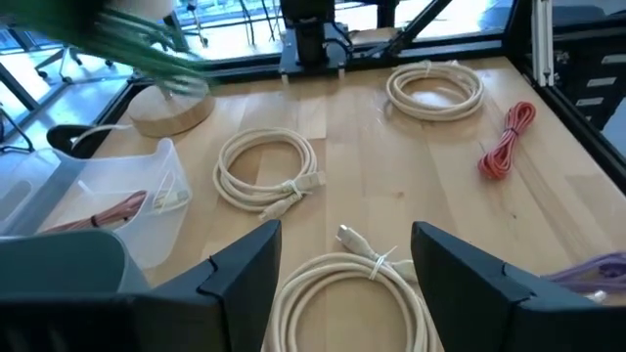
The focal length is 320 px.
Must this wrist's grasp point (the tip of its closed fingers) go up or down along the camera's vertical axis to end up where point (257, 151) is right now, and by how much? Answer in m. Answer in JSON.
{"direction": "up", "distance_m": 0.061}

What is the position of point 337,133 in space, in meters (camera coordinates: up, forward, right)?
(0.069, 0.478, 0.033)

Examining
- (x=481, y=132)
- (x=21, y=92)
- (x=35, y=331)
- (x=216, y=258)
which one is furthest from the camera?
(x=21, y=92)

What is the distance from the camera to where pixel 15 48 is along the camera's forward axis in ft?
9.760

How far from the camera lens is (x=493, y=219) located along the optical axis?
343mm

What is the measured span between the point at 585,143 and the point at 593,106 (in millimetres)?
317

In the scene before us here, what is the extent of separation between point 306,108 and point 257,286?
0.478 metres

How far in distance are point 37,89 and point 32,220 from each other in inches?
125.37

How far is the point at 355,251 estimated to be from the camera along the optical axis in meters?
0.327

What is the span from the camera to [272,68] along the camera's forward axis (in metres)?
0.606

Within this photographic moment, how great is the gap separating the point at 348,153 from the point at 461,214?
166mm

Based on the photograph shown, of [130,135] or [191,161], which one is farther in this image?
[130,135]

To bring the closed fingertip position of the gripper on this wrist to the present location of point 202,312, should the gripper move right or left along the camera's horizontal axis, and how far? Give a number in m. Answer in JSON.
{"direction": "left", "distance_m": 0.029}

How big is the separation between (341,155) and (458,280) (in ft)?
1.213

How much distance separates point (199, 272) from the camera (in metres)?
0.068

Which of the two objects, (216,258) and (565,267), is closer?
(216,258)

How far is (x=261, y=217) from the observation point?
14.60 inches

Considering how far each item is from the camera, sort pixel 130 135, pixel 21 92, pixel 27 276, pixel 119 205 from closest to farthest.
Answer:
pixel 27 276
pixel 119 205
pixel 130 135
pixel 21 92

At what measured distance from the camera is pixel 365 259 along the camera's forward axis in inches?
12.23

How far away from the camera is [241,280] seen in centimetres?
6.7

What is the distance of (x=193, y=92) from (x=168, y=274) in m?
0.332

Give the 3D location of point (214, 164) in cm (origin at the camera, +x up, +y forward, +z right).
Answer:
(2.1, 46.0, -14.7)

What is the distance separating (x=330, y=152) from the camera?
450 mm

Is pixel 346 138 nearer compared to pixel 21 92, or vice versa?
pixel 346 138

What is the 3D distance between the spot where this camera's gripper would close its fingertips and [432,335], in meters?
0.214

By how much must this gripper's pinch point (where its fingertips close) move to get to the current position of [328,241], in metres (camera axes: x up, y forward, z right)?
(-0.049, 0.239, 0.003)

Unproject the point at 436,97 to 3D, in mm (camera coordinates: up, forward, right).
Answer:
(132, 509, 195)
